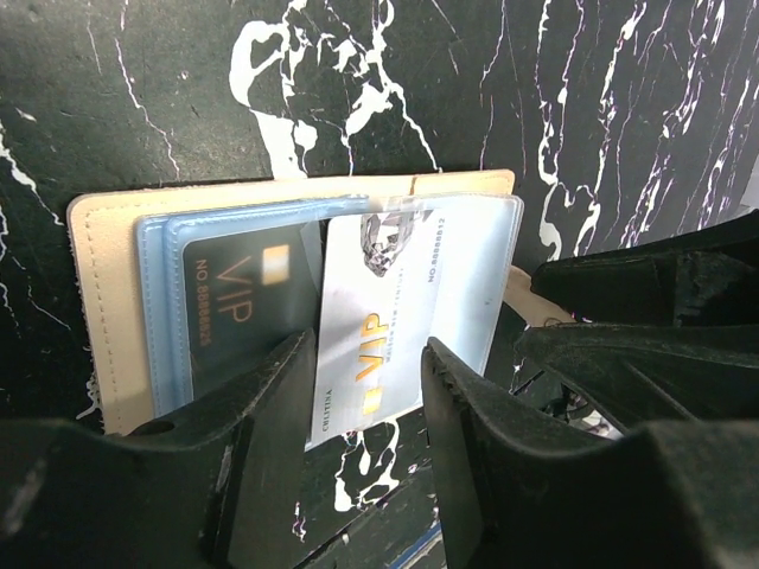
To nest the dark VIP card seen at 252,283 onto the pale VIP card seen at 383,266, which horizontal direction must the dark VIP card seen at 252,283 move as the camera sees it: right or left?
right
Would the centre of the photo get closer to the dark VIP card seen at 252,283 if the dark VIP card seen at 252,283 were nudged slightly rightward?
yes
